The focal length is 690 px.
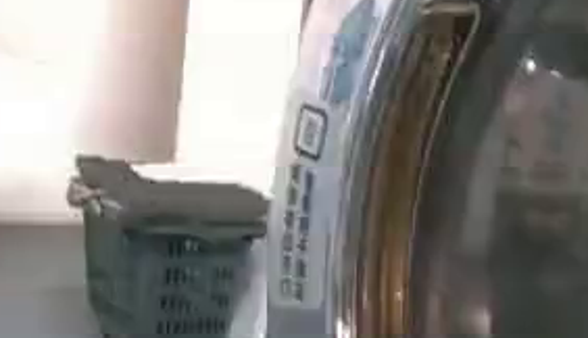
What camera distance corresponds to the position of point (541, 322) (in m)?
0.298

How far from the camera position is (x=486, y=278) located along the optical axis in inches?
11.98

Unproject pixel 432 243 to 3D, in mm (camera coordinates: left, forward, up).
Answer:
(-62, 306, -33)

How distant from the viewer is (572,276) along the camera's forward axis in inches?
11.61

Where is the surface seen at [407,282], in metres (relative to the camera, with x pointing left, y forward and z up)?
(-0.050, 0.305, -0.050)

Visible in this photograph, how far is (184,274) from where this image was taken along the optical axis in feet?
5.517

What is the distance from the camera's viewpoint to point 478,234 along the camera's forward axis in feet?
1.002

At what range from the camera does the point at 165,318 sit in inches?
66.07

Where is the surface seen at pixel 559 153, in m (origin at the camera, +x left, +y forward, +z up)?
(-0.118, 0.297, 0.008)

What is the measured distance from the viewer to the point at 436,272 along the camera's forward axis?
30.6cm

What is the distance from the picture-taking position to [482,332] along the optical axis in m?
0.304

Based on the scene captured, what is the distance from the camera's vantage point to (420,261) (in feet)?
1.003
